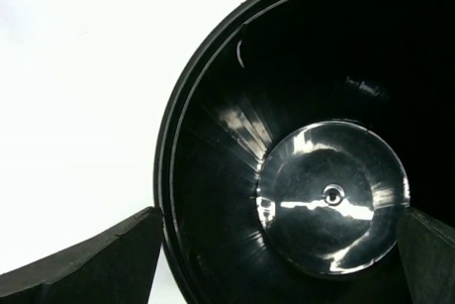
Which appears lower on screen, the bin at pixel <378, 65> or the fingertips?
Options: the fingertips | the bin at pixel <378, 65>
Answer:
the fingertips
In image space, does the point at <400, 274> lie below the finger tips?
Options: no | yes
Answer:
yes
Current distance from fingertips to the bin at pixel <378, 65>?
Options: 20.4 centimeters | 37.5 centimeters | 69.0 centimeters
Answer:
20.4 centimeters
